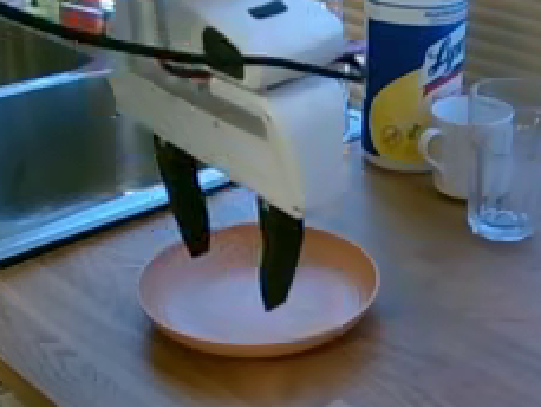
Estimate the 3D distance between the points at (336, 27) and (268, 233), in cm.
13.4
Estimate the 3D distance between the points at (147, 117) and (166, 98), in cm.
3.4
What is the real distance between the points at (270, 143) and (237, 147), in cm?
3.5
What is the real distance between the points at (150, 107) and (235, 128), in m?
0.094
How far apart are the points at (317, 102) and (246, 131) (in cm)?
5.1
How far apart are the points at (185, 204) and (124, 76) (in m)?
0.093
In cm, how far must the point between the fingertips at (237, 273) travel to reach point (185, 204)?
5.9
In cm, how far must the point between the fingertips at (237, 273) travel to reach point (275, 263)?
6.7
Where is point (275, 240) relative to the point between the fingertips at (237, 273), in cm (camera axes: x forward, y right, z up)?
-7.5, 3.2, 1.8
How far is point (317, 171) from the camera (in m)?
0.508
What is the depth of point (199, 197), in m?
0.645
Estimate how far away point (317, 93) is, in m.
0.494
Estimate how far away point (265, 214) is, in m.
0.560
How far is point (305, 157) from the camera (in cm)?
49.8
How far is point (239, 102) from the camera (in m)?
0.521
